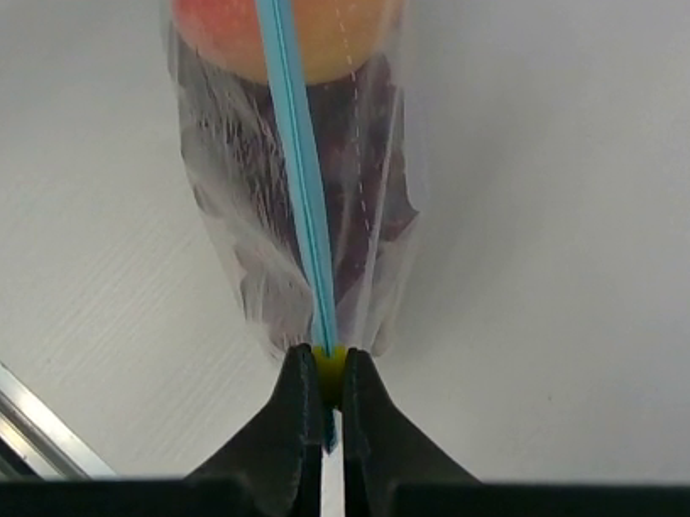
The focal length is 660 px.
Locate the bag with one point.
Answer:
(293, 120)

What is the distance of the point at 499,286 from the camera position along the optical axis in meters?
0.333

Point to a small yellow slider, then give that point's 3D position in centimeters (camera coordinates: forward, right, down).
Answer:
[330, 360], at (13.5, -0.3, 2.1)

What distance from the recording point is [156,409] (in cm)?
33.2

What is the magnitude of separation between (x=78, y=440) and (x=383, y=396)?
0.269m

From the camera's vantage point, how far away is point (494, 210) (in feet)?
1.111

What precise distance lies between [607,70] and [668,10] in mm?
46

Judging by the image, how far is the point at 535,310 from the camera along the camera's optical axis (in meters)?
0.331

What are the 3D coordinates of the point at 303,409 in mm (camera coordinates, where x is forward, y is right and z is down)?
(106, -7, 24)

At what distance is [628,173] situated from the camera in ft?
1.111

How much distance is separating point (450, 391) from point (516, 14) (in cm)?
20.1

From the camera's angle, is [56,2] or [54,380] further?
[56,2]

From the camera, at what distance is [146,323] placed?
1.109 ft

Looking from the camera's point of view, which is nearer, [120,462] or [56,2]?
[120,462]

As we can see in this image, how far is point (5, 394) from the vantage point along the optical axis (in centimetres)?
33.7

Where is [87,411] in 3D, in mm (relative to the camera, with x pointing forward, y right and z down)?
(333, -131, 78)

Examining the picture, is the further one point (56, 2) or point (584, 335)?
point (56, 2)

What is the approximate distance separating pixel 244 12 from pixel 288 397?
0.131 metres

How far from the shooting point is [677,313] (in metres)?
0.327
